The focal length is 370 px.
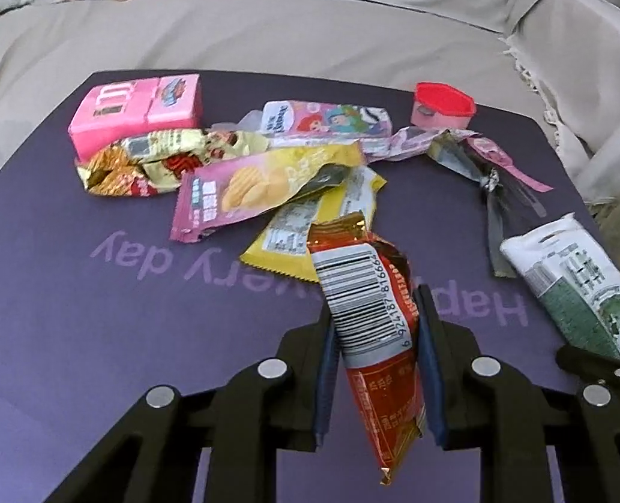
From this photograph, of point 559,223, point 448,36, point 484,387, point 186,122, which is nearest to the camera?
point 484,387

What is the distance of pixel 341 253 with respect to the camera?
118 millimetres

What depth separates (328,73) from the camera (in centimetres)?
46.7

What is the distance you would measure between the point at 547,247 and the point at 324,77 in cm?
37.0

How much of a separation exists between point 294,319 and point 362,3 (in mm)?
769

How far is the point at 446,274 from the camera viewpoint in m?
0.23

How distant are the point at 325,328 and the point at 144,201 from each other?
207 mm

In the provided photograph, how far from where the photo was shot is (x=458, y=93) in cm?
34.8

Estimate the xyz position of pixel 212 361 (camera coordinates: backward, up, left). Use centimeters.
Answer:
(-18.7, -5.9, 5.3)

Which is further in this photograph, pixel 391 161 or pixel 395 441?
pixel 391 161

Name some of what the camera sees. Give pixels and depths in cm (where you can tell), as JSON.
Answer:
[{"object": "red snack wrapper", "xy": [372, 327], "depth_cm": 10.5}, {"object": "red-lidded cup", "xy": [443, 108]}, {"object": "pink box", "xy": [135, 111], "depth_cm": 25.0}, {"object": "pink crisp packet", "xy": [234, 195], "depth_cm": 24.1}, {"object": "yellow packet", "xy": [292, 236], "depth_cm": 22.5}, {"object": "purple tablecloth", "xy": [48, 339]}]

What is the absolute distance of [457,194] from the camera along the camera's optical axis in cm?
28.2

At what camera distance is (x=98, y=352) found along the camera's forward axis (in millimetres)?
181

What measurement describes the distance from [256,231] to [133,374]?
0.12 m

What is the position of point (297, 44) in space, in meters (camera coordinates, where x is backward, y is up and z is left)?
(-0.514, 0.321, 0.029)

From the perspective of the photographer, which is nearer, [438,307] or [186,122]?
[438,307]

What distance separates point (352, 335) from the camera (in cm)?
10.5

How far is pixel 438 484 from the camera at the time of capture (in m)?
0.15
